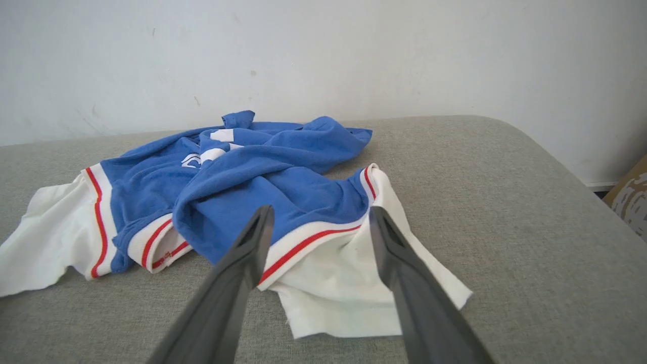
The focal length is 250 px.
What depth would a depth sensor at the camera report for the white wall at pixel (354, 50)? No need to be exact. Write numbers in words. Forty-three centimetres.
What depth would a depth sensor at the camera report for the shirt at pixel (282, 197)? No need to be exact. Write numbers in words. Twenty centimetres.
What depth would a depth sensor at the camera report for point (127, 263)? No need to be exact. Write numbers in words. Twenty centimetres.
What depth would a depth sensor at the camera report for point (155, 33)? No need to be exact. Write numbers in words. Forty-one centimetres.
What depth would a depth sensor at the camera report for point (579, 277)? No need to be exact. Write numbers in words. Nineteen centimetres.
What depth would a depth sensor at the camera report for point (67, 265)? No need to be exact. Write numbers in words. Twenty centimetres.
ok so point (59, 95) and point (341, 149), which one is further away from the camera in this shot Point (59, 95).
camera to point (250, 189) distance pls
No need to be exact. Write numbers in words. Twenty-two centimetres.
